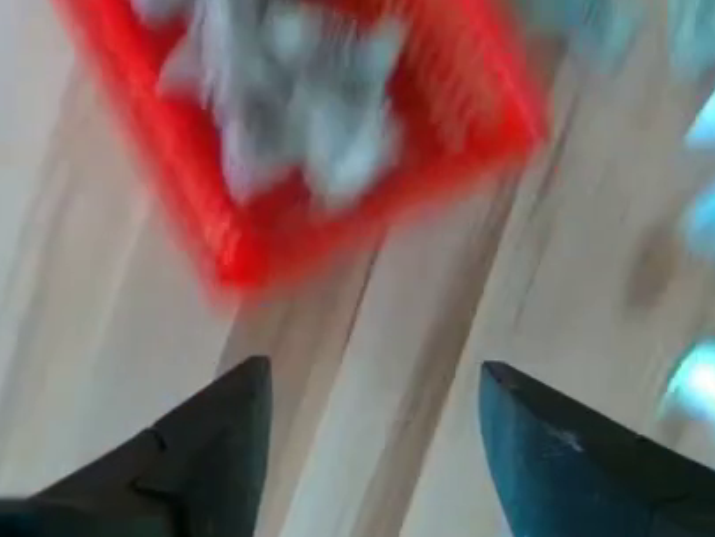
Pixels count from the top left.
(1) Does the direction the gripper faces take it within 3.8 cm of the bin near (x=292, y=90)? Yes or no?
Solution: no
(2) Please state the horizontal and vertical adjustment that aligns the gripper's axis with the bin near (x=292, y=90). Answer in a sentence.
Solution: In the end effector's frame, pointing the fingers straight at the bin near (x=292, y=90) calls for a shift of 2.4 cm left and 5.3 cm up.
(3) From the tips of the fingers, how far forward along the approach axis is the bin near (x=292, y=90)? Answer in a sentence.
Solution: Ignoring sideways offset, the bin near (x=292, y=90) is ahead of the fingertips along the gripper's axis by 10.9 cm.
